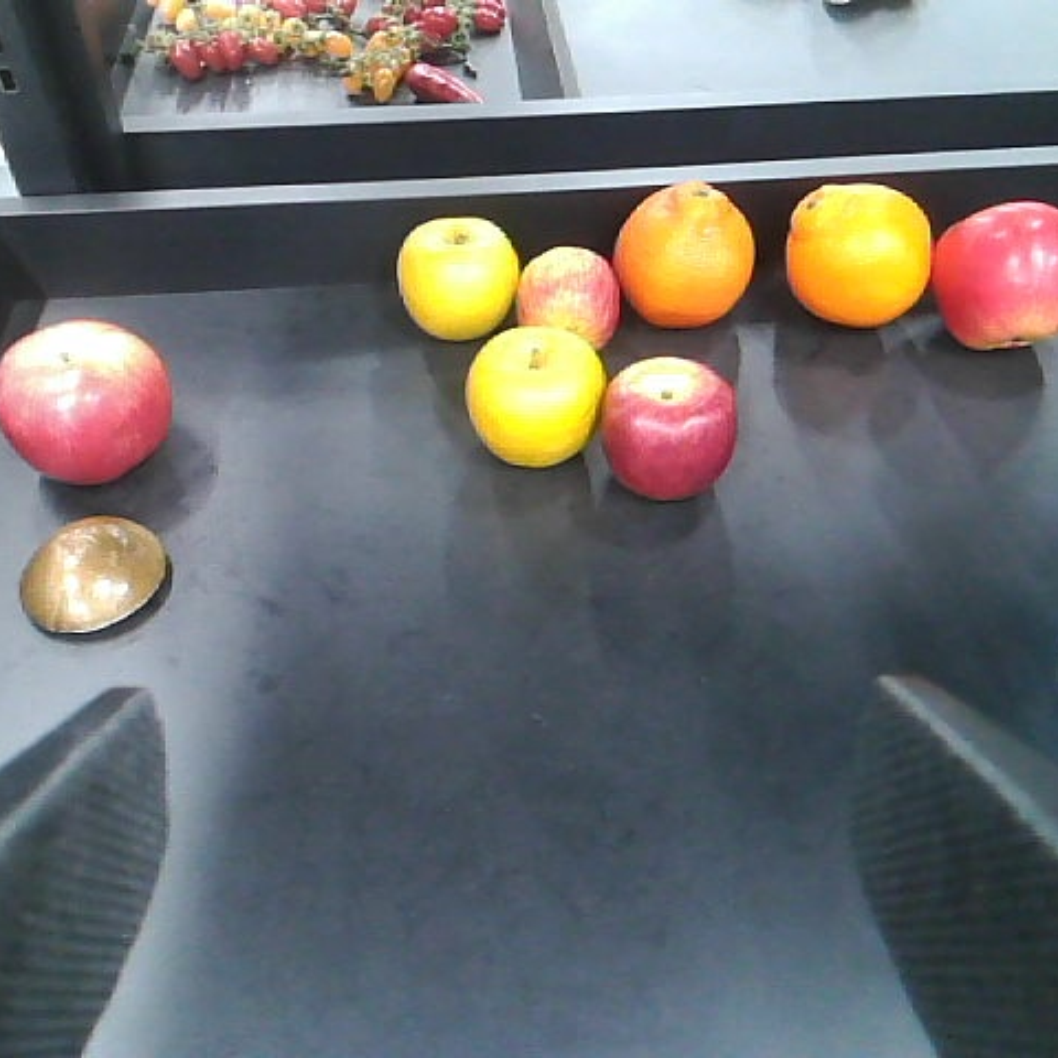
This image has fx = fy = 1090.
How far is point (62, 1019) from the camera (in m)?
0.096
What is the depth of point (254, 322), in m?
0.748
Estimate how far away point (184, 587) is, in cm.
58.2
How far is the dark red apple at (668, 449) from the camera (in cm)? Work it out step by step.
Physical span ≈ 8.0 cm
Edge pixels: (668, 358), (668, 499)
Apparent span = 499 - 358 = 141 px
Depth = focal length · physical span / apparent span = 1090 · 8.0 / 141 = 61.8 cm
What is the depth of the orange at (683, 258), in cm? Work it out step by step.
Physical span ≈ 9.0 cm
Edge pixels: (634, 308), (735, 206)
Apparent span = √((735 - 634)² + (308 - 206)²) = 144 px
Depth = focal length · physical span / apparent span = 1090 · 9.0 / 144 = 68.1 cm
